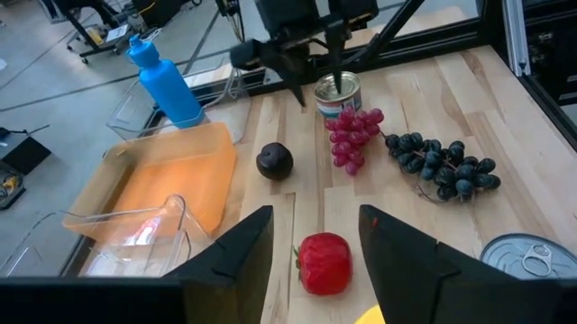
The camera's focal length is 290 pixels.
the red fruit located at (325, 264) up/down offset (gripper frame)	Down: 15 cm.
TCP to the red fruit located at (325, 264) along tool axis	15 cm.
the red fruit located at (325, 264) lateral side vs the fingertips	Right.
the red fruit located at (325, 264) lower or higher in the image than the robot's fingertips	Lower.
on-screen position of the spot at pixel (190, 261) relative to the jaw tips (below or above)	Below.
